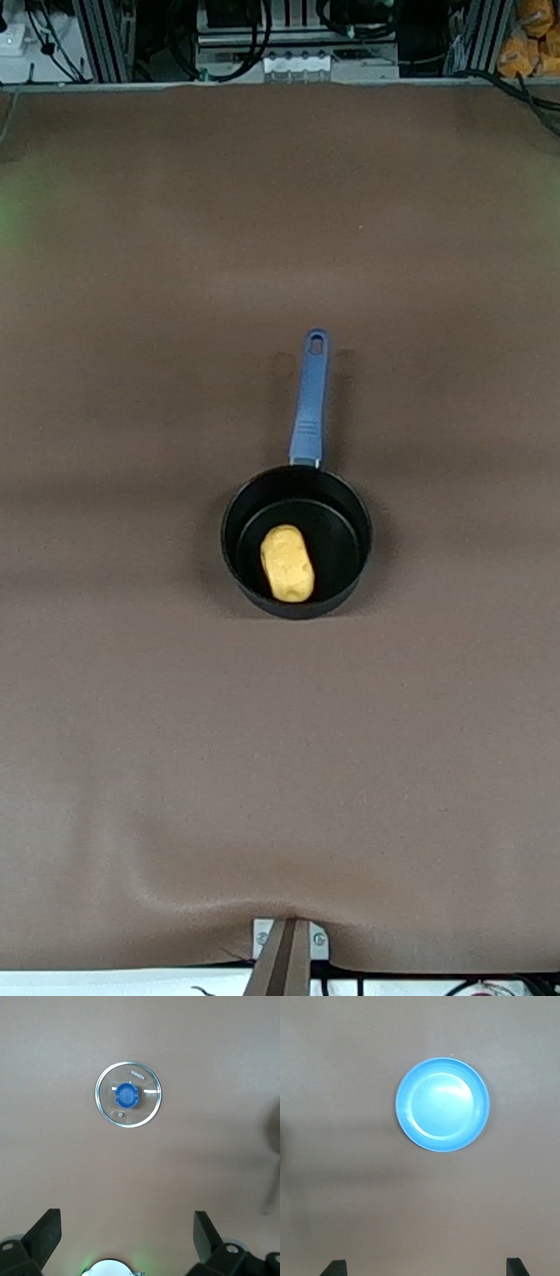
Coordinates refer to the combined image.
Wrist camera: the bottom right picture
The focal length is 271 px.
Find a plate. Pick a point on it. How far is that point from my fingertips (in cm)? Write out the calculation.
Where the fingertips would meet: pixel (427, 1263), depth ≈ 16.4 cm
Plate: pixel (441, 1103), depth ≈ 58.7 cm
Ahead = object depth - fingertip depth = 58.7 - 16.4 = 42.3 cm
Right of the fingertips ≈ 0.3 cm
Down from the fingertips ≈ -19.2 cm
Distance = √(ahead² + right² + down²) = √(42.3² + 0.3² + (-19.2)²) = 46.5 cm
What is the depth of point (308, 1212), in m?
0.650
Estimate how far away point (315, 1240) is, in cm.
66.7
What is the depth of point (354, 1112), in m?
0.598
